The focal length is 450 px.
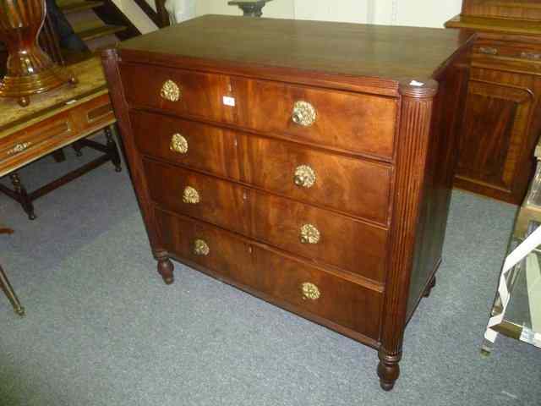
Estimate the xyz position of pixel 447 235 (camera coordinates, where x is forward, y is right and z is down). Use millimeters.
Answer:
(2535, 1000, 184)

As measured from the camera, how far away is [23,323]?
2.20m

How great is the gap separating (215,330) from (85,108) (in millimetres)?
1267

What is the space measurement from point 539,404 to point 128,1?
183 inches

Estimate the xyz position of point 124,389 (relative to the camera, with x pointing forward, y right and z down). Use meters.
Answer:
(1.85, -0.60, 0.77)

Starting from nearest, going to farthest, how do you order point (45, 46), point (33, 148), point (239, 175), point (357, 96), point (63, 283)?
point (357, 96) → point (239, 175) → point (33, 148) → point (63, 283) → point (45, 46)

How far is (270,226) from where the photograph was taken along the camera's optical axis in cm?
175

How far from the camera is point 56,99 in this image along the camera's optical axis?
2.18 m

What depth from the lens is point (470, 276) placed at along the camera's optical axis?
227 cm

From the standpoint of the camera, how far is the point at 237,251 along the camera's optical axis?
1942 mm

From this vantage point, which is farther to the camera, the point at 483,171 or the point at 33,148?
the point at 483,171

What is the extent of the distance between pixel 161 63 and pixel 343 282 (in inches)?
40.7

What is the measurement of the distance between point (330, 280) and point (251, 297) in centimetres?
67

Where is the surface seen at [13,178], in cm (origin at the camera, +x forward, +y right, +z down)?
(280, -161, -16)

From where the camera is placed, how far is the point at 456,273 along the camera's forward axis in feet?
7.51

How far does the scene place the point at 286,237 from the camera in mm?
1725

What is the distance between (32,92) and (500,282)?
87.0 inches

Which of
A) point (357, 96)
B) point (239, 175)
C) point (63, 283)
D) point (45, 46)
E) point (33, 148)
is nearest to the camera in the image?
point (357, 96)

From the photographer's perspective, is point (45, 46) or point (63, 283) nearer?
point (63, 283)

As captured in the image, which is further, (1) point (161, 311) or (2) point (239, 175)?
(1) point (161, 311)

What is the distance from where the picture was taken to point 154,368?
6.33 feet

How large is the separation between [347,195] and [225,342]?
3.22 feet

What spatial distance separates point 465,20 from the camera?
7.88ft
